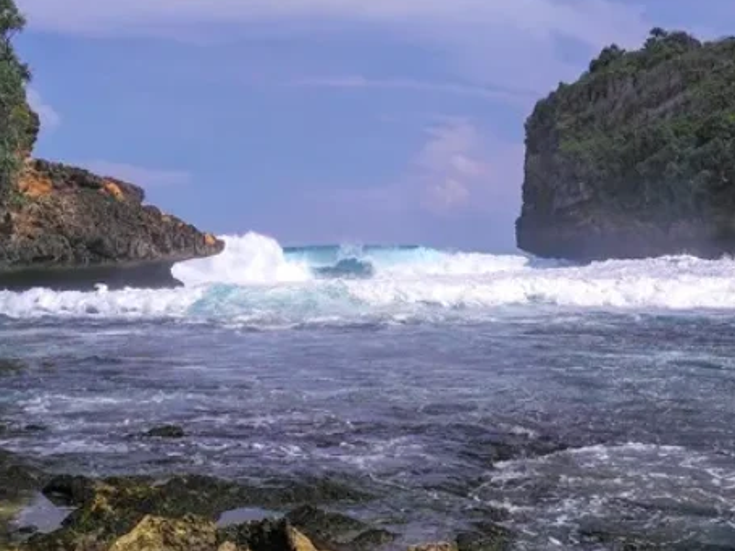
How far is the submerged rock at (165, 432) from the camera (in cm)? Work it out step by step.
Edges: (144, 433), (185, 433)
Real size ≈ 34.8 cm
Size in pixels = 185 - 144 = 41 px
Focal length ≈ 1030 px
Depth = focal length * real size / size in pixels = 1030 * 34.8 / 41 = 874.2 cm
